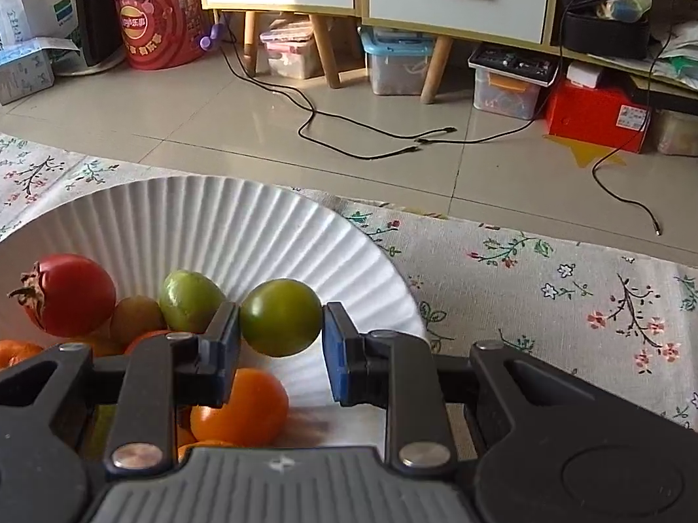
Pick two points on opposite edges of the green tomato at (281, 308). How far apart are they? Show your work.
Real span ≈ 2.2 cm
Edges: (281, 279), (281, 357)
Span in pixels = 357 - 279 = 78 px
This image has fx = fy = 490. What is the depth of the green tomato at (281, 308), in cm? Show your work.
Distance from the camera = focal length · real span / span in pixels = 490 · 2.2 / 78 = 13.8 cm
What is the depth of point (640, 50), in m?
0.71
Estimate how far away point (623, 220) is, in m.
0.70
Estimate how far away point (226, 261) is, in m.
0.22
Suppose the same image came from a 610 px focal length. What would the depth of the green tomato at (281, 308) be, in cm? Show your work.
Distance from the camera = focal length · real span / span in pixels = 610 · 2.2 / 78 = 17.2 cm
